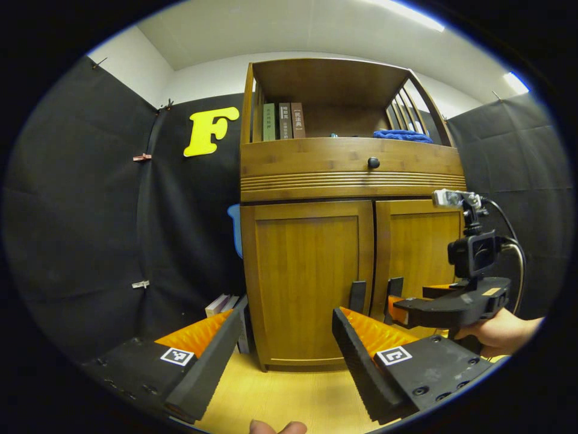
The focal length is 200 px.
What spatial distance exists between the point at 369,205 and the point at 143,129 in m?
1.180

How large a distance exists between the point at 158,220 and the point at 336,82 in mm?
1079

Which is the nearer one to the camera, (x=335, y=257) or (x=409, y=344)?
(x=409, y=344)

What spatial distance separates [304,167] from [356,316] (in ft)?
1.096

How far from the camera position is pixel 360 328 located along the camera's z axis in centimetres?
10.1

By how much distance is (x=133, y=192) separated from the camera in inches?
28.48

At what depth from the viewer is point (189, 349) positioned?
0.071 metres

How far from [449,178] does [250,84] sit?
2.077ft

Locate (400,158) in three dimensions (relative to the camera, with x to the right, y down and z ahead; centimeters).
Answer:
(25.1, -15.0, 36.4)

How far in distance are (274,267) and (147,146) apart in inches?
41.27

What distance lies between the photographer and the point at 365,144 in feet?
1.235

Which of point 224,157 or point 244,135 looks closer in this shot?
point 244,135

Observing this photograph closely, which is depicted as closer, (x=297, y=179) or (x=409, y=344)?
(x=409, y=344)

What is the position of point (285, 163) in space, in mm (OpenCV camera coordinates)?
(-8, -127, 390)

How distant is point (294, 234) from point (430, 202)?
1.068 ft

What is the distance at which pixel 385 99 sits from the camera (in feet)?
2.144

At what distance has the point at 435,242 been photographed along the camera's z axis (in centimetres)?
35.6

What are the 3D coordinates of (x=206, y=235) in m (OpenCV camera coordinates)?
(-0.379, 0.098, 0.827)

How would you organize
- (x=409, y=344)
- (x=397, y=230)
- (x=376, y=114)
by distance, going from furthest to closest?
1. (x=376, y=114)
2. (x=397, y=230)
3. (x=409, y=344)

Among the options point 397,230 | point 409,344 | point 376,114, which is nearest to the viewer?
point 409,344

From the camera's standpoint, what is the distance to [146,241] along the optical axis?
768 millimetres

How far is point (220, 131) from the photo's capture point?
859 mm

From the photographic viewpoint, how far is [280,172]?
38.9 cm
